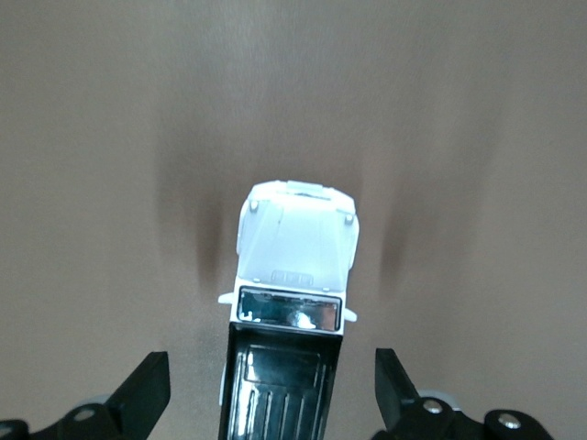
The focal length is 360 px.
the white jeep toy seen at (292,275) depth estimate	13.7 centimeters
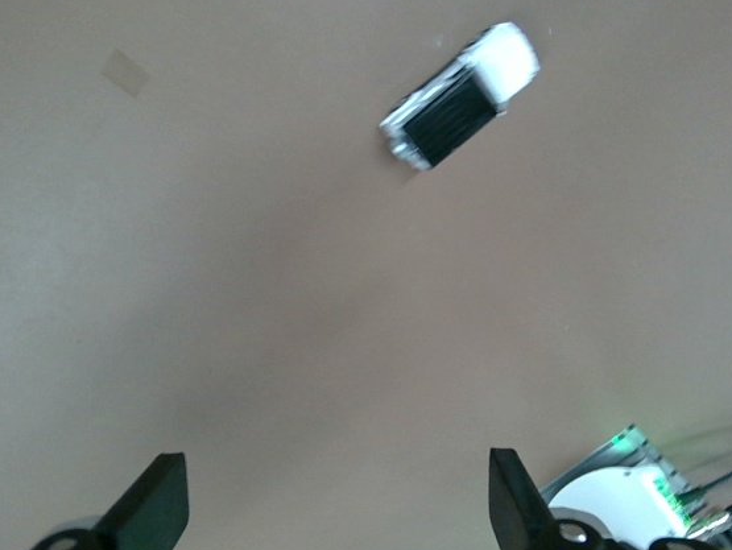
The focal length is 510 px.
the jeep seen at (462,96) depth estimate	39.6 centimeters
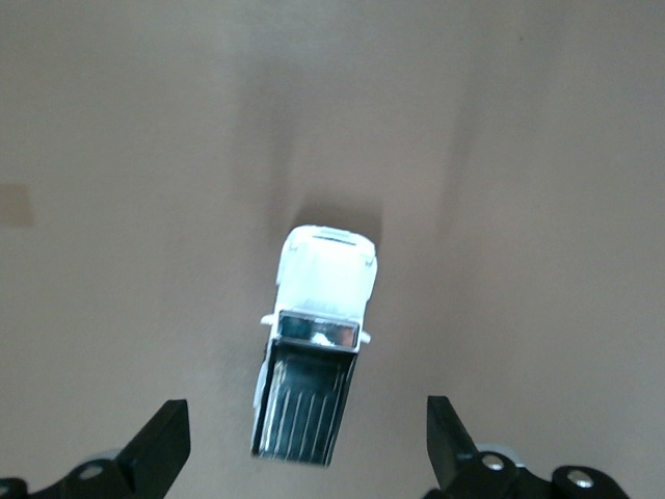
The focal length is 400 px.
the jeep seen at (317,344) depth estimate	19.6 centimeters
